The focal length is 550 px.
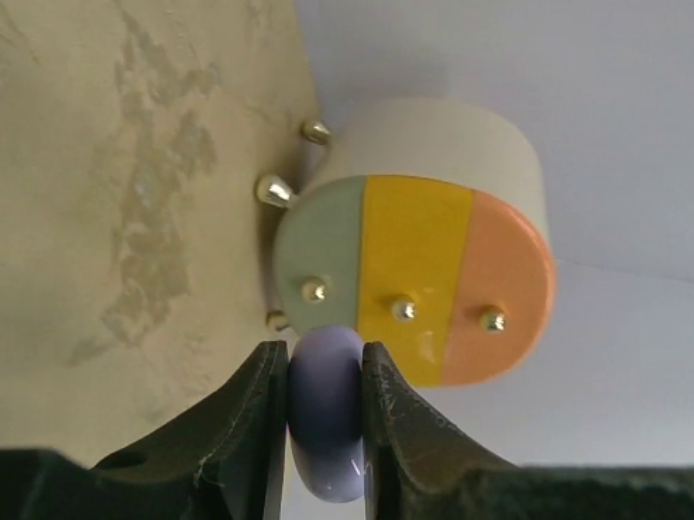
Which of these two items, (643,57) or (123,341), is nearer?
(123,341)

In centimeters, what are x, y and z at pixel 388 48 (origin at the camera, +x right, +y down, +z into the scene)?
(4.0, -20.5, 53.1)

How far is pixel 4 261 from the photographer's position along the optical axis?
0.213 m

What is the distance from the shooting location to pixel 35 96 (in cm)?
21.4

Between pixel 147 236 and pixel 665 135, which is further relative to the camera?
pixel 665 135

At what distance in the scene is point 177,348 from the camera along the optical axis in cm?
36.7

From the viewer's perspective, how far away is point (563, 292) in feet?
2.848

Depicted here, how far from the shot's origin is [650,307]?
33.48 inches

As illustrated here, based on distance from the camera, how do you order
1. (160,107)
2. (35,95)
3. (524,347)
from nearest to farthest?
(35,95) → (160,107) → (524,347)

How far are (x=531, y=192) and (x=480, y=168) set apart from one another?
0.060 meters

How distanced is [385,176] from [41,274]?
0.245 m

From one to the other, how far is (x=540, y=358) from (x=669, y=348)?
0.198m

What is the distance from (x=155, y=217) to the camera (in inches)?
12.36

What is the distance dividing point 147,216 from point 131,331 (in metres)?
0.066

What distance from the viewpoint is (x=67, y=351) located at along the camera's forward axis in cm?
25.8

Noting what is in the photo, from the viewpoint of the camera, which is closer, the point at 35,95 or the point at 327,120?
the point at 35,95

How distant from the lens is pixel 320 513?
0.775m

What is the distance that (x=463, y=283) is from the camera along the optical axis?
0.440 meters

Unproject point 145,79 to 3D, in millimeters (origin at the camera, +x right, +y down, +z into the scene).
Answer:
(-104, -93, 283)

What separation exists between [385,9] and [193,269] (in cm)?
29.2

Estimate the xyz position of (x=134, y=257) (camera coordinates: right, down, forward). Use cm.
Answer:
(-11.6, -0.2, 30.1)

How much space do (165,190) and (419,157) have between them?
0.653 feet

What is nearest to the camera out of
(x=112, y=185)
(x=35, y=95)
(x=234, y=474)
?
(x=234, y=474)
